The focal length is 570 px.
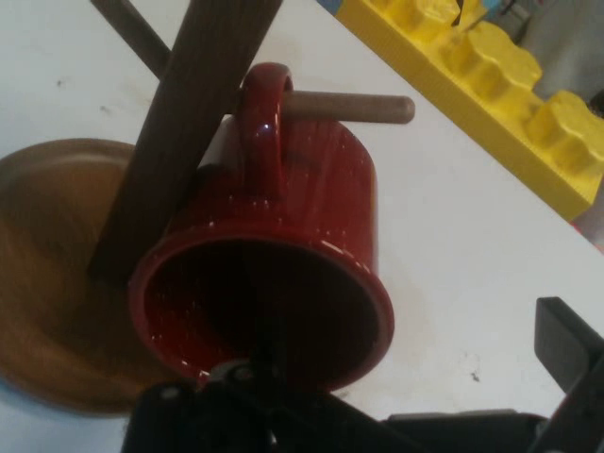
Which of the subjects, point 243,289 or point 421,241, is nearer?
point 243,289

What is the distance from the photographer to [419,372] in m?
0.349

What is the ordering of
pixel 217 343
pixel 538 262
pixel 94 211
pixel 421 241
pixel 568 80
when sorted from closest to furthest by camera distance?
1. pixel 217 343
2. pixel 94 211
3. pixel 421 241
4. pixel 538 262
5. pixel 568 80

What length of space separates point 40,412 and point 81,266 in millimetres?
65

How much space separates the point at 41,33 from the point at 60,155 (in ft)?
0.403

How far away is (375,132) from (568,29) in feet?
1.803

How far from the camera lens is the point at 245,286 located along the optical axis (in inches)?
10.03

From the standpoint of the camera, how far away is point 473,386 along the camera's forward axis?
36.3cm

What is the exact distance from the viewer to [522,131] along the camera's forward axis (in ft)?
2.599

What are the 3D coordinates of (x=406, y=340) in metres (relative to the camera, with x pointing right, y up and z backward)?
(0.065, -0.072, -0.359)

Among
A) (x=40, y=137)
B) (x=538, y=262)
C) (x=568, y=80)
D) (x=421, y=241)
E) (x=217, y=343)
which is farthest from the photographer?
(x=568, y=80)

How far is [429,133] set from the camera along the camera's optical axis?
1.673 ft

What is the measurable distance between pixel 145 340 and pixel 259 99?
3.92 inches

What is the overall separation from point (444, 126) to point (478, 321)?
0.668ft

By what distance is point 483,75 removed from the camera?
0.781m

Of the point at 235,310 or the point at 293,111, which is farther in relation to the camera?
the point at 235,310

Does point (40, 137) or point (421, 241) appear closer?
point (40, 137)

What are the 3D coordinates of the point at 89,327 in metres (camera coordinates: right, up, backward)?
(-0.095, -0.045, -0.255)

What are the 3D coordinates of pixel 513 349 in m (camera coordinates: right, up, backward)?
(0.146, -0.086, -0.399)

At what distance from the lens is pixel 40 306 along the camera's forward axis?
0.820ft

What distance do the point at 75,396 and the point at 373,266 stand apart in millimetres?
138

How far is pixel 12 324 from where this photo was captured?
0.241 m

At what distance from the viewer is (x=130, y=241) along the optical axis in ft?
0.787
